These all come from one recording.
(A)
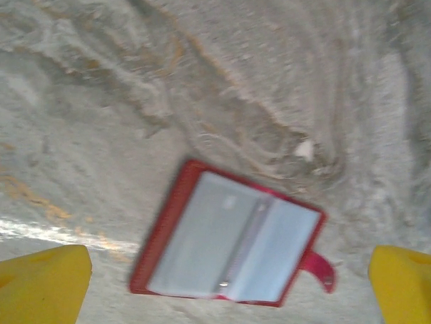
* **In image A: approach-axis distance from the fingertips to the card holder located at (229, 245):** 11 cm.
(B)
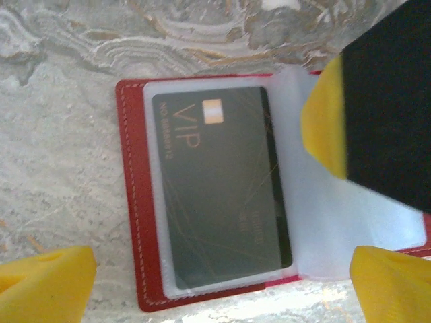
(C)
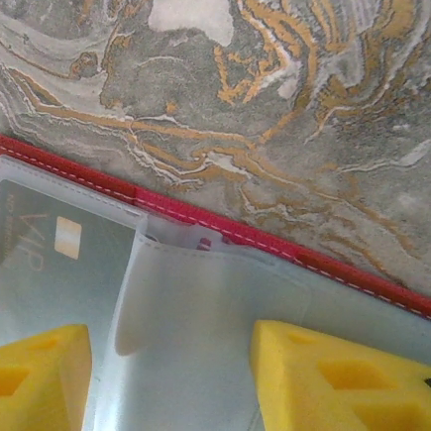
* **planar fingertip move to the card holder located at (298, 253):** Right 3 cm; up 2 cm.
